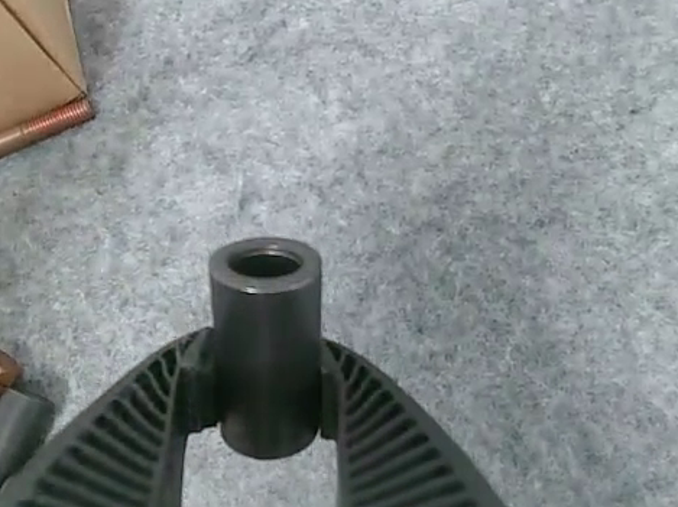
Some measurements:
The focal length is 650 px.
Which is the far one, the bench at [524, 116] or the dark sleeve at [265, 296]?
The bench.
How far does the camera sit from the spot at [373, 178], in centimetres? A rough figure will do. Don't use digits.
Twenty-five centimetres.
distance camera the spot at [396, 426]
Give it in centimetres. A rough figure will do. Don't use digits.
Ten centimetres.
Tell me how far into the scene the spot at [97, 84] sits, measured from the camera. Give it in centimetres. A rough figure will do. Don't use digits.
Twenty-eight centimetres.
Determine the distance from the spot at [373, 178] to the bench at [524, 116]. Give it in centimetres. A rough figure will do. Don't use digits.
Six centimetres.
